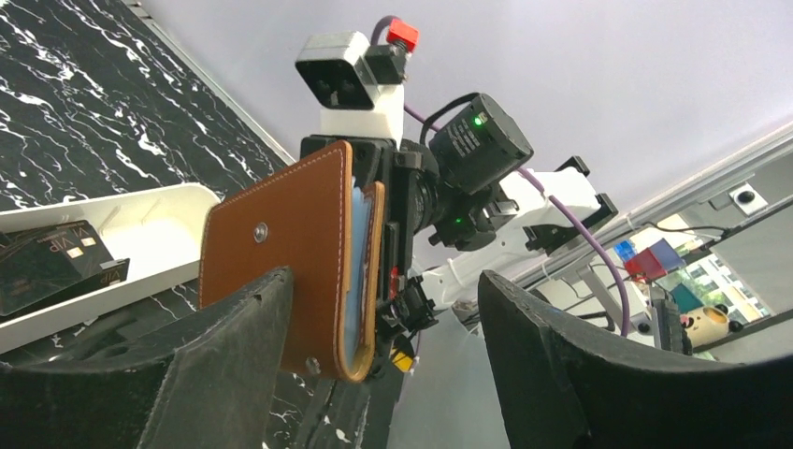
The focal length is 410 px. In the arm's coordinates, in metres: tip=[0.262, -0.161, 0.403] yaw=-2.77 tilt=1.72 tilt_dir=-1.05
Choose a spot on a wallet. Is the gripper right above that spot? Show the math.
Wallet: pixel (301, 222)
Where the gripper would land: (370, 284)
Offset right in the image: about -0.030 m
Offset up in the image: about 0.016 m
Image right, in the arm's axes = (cos(yaw), sin(yaw)) = (cos(-2.77), sin(-2.77)) = (-0.932, -0.363)
Image up, in the arm's axes = (-sin(yaw), cos(yaw)) = (0.363, -0.932)
Move = offset right * image right + offset up * image up = -0.030 * (-0.932, -0.363) + 0.016 * (0.363, -0.932) = (0.034, -0.004) m
Goal = tip + move = (0.262, -0.161) + (0.034, -0.004) = (0.296, -0.165) m
Distance to move = sqrt(0.034^2 + (-0.004)^2) = 0.034 m
Lined up (within 0.02 m)? 0.034 >= 0.02, so no
